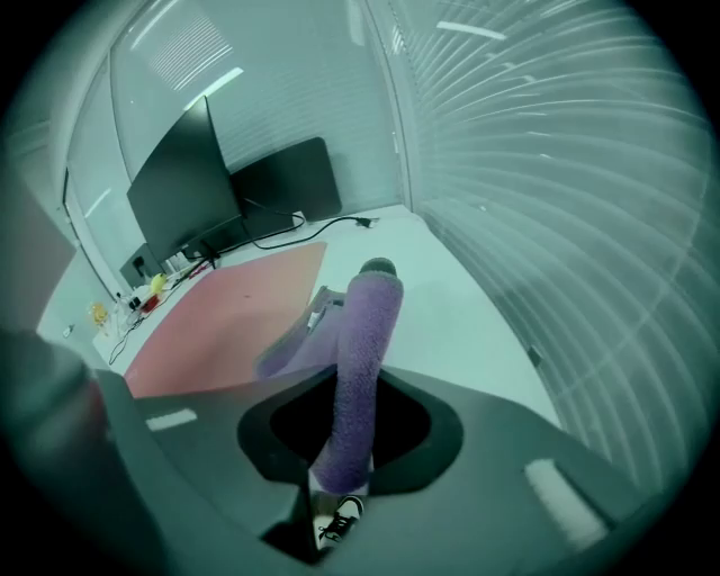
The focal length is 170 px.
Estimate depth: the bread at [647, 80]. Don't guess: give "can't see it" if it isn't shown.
can't see it
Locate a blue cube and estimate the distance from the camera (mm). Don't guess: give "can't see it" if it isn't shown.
can't see it
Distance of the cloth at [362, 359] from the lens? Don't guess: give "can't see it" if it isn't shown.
About 93 mm.
